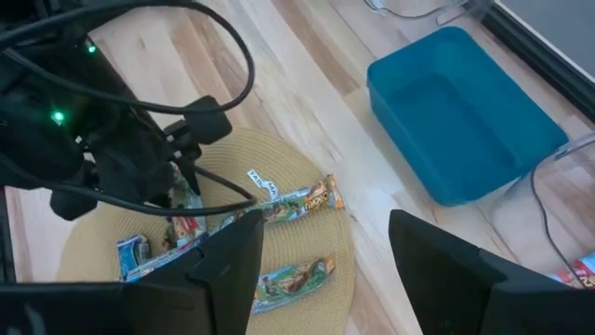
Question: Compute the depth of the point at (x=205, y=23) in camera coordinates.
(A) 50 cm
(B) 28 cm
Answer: A

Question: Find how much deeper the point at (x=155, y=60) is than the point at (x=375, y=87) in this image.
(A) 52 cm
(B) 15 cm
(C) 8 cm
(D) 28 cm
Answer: B

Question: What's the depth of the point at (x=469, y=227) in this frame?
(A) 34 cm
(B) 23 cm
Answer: A

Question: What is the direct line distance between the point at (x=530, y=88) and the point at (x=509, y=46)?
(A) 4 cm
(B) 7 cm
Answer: B

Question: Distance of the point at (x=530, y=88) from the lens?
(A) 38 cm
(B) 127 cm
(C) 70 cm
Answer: A

